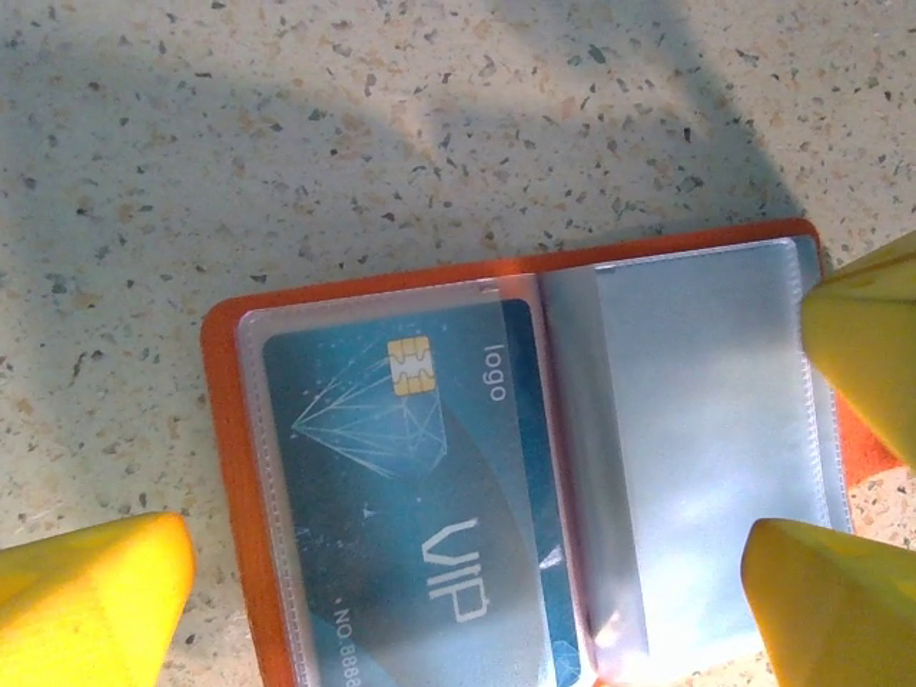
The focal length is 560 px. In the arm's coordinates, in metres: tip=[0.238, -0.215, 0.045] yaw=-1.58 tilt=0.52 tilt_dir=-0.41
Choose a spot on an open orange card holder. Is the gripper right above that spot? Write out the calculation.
Open orange card holder: pixel (219, 431)
Where the gripper would land: (444, 511)
Gap right in the picture: about -0.044 m
Gap up in the picture: about 0.017 m
Picture right, in the arm's axes = (cos(yaw), sin(yaw)) = (cos(-1.58), sin(-1.58)) = (-0.009, -1.000)
Picture up, in the arm's axes = (-sin(yaw), cos(yaw)) = (1.000, -0.009)
Move = gap right * picture right + gap up * picture up = -0.044 * (-0.009, -1.000) + 0.017 * (1.000, -0.009) = (0.017, 0.044) m
Goal = tip + move = (0.238, -0.215) + (0.017, 0.044) = (0.255, -0.171) m
Length of the move = sqrt(0.017^2 + 0.044^2) = 0.047 m
Lined up (within 0.02 m)? 0.047 >= 0.02, so no
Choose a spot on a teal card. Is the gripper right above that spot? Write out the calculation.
Teal card: pixel (402, 488)
Where the gripper would land: (444, 511)
Gap right in the picture: about -0.009 m
Gap up in the picture: about 0.005 m
Picture right, in the arm's axes = (cos(yaw), sin(yaw)) = (cos(-1.58), sin(-1.58)) = (-0.009, -1.000)
Picture up, in the arm's axes = (-sin(yaw), cos(yaw)) = (1.000, -0.009)
Move = gap right * picture right + gap up * picture up = -0.009 * (-0.009, -1.000) + 0.005 * (1.000, -0.009) = (0.005, 0.009) m
Goal = tip + move = (0.238, -0.215) + (0.005, 0.009) = (0.243, -0.206) m
Length of the move = sqrt(0.005^2 + 0.009^2) = 0.010 m
Lined up (within 0.02 m)? 0.010 < 0.02, so yes
